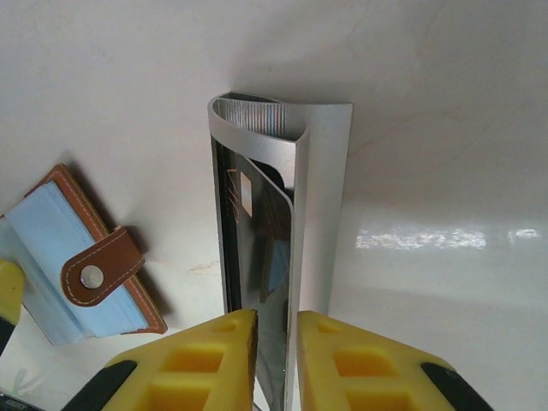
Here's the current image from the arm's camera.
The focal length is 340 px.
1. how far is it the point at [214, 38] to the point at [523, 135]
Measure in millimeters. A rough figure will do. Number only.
96
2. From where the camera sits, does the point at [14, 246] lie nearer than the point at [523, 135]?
no
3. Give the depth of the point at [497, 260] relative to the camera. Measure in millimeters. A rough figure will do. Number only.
104
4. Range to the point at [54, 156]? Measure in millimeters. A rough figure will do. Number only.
176
